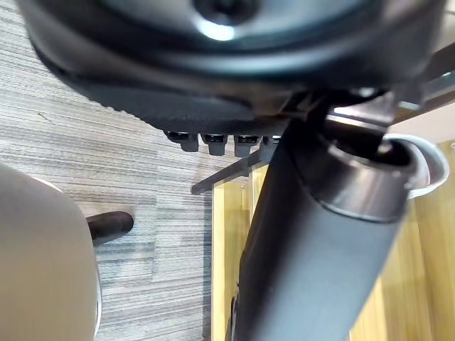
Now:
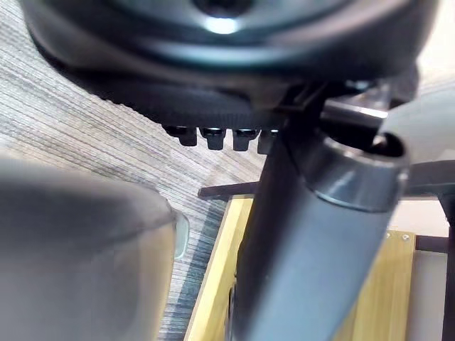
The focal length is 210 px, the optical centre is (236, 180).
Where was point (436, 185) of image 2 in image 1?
hidden
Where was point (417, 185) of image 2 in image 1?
hidden
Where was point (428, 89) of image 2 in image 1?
hidden
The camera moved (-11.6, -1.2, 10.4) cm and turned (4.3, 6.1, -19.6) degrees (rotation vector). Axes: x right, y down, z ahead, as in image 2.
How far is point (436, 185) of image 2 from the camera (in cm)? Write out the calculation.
In image 1: hidden, so can't triangulate
Estimated depth ~ 16.8 cm
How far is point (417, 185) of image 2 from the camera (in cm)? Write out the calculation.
In image 1: hidden, so can't triangulate
Estimated depth ~ 17.7 cm
